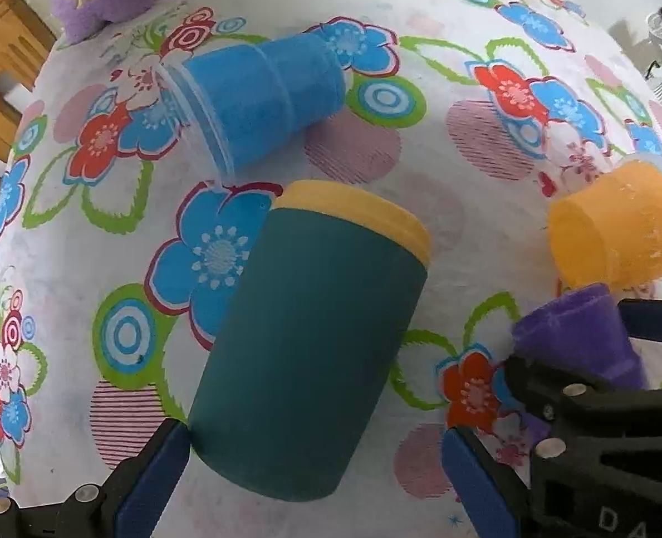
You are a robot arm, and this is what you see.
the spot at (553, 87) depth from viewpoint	20.8 cm
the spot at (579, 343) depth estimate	10.7 cm
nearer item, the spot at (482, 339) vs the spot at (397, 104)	the spot at (482, 339)
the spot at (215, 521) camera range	12.9 cm
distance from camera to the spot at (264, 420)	9.7 cm
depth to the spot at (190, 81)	12.2 cm
